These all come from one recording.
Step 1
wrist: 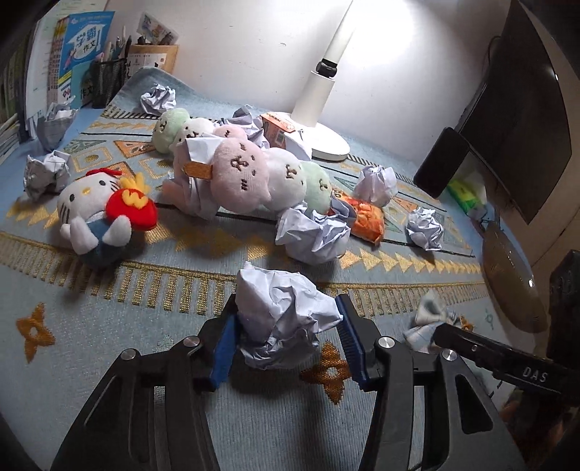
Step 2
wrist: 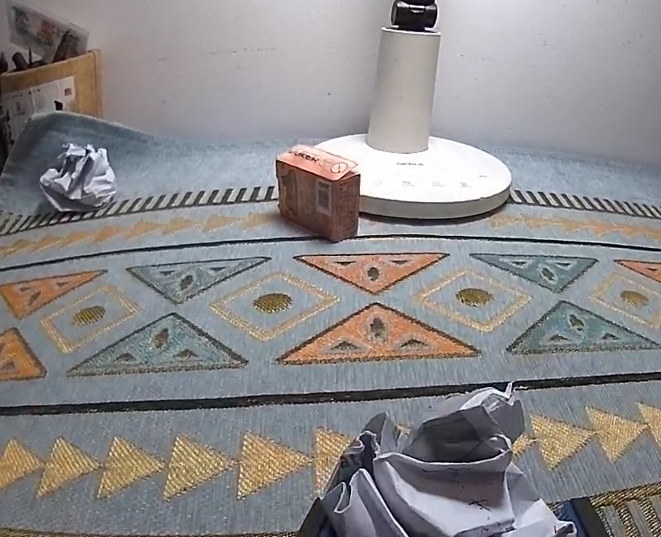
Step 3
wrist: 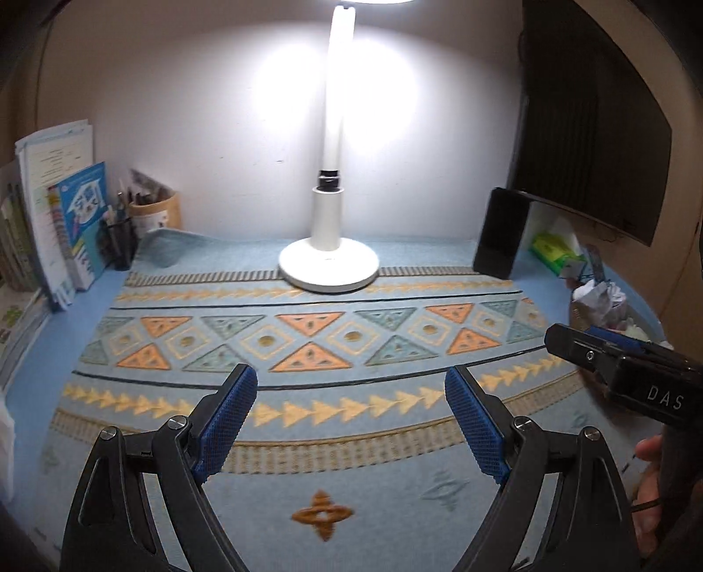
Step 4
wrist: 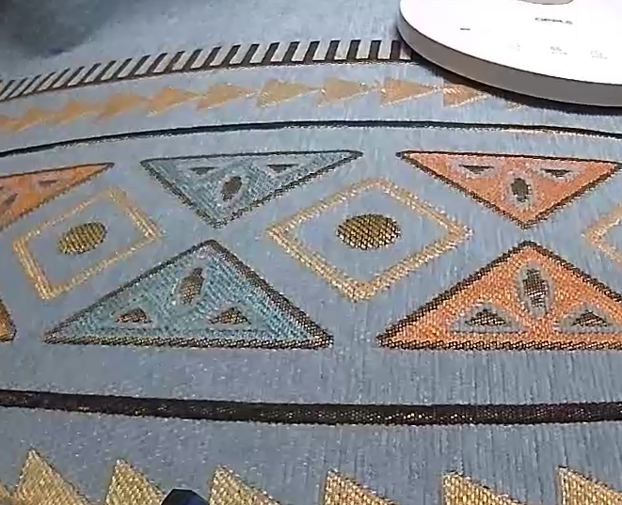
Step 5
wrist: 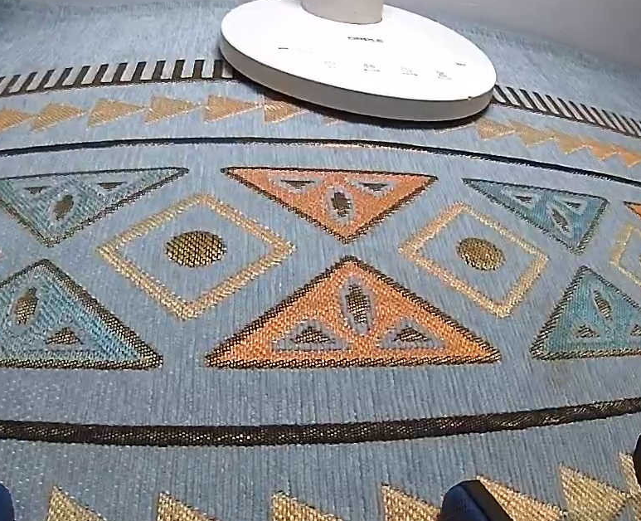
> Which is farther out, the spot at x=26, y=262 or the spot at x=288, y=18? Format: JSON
{"value": "spot at x=288, y=18"}
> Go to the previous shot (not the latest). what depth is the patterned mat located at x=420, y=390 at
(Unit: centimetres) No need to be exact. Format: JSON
{"value_cm": 13}
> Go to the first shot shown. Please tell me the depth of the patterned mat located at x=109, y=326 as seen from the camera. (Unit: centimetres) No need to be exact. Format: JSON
{"value_cm": 9}
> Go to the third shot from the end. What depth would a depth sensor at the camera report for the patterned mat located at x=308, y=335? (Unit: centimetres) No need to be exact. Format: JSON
{"value_cm": 30}
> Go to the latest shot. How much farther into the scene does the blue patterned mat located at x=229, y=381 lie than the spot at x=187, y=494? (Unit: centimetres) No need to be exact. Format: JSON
{"value_cm": 2}
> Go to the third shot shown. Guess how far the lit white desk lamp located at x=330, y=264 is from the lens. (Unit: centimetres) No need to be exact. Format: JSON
{"value_cm": 40}
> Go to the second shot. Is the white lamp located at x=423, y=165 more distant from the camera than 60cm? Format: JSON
{"value": false}
